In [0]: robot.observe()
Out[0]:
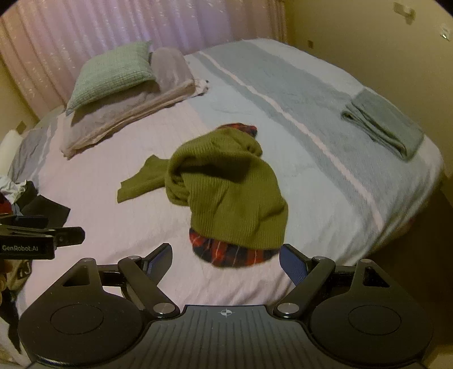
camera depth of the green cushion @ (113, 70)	0.72 meters.
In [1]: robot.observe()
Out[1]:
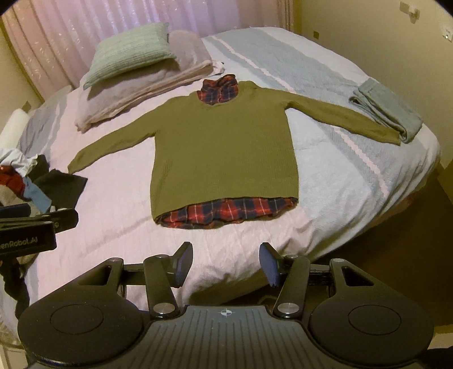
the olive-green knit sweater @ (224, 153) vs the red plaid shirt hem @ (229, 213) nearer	The red plaid shirt hem.
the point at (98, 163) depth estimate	0.69 meters.
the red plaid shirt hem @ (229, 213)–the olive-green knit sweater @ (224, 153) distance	0.20 meters.
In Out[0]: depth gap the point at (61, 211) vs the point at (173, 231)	0.10 meters.
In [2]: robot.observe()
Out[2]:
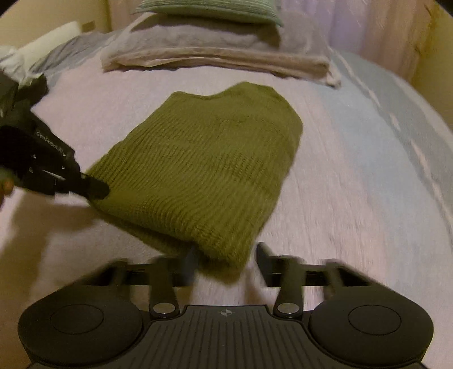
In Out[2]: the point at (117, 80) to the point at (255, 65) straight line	0.42 meters.
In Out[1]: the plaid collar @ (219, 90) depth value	0.82 meters.
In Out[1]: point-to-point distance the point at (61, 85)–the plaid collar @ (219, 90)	1.77 meters.
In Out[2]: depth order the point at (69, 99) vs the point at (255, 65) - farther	The point at (255, 65).
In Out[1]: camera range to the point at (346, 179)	0.51 meters.
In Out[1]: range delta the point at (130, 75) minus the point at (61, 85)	-0.56 meters.
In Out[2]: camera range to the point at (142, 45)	0.50 meters.
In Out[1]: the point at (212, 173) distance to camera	0.58 meters.
